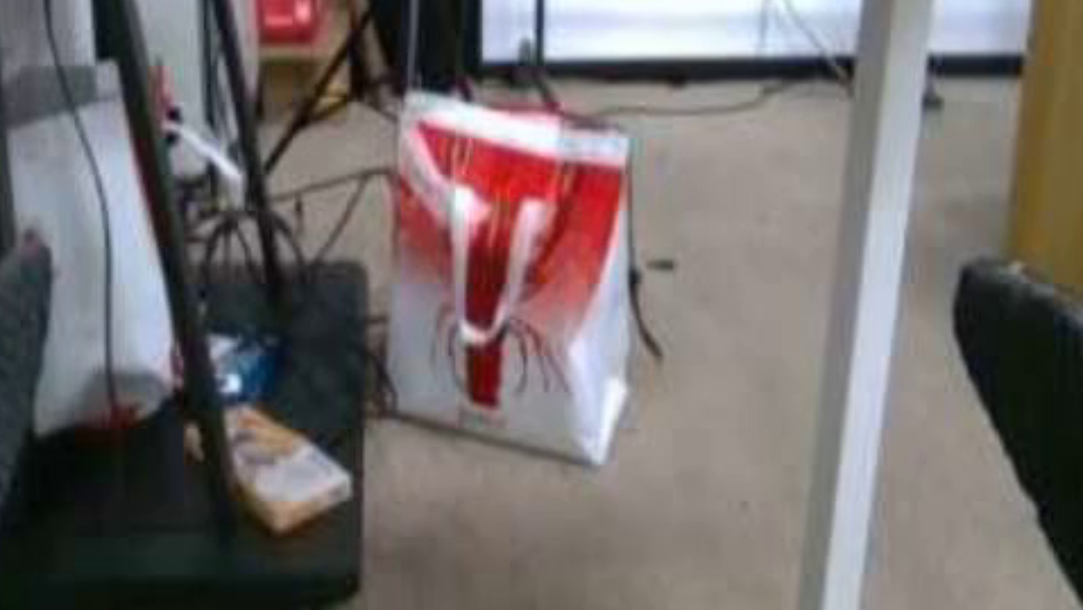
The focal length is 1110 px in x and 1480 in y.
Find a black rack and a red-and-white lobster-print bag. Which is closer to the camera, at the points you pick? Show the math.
Black rack: pixel (125, 527), depth ≈ 108.6 cm
Red-and-white lobster-print bag: pixel (510, 198), depth ≈ 130.5 cm
Depths: 108.6 < 130.5
Answer: black rack
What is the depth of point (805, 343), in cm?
162.6
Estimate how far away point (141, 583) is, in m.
1.023
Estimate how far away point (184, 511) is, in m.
1.109
